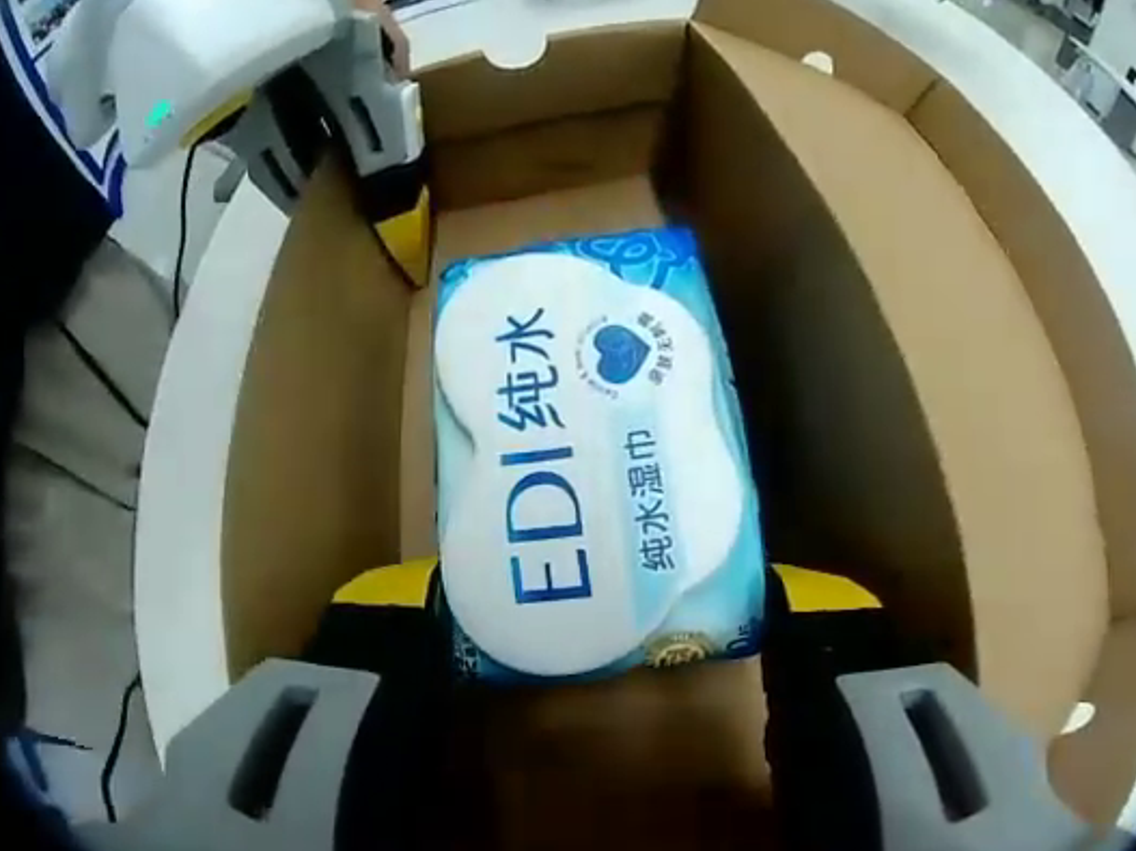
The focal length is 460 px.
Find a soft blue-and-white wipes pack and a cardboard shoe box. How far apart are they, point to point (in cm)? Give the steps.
Soft blue-and-white wipes pack: pixel (598, 509), depth: about 9.8 cm
Cardboard shoe box: pixel (949, 421), depth: about 7.2 cm
Offset across the image: about 7.5 cm
Depth offset = 9.8 - 7.2 = 2.6 cm
Straight-line distance = sqrt(offset across the image^2 + depth offset^2) = sqrt(7.5^2 + 2.6^2) = 7.9 cm
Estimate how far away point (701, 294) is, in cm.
12.9
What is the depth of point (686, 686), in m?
0.125
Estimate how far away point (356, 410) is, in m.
0.148
